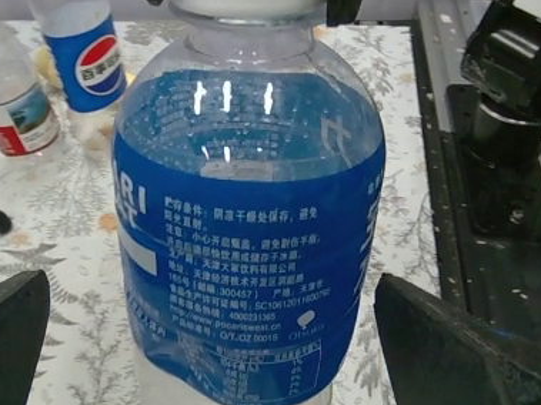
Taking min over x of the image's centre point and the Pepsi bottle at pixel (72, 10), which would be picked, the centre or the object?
The object.

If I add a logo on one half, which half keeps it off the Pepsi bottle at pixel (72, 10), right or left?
Right.

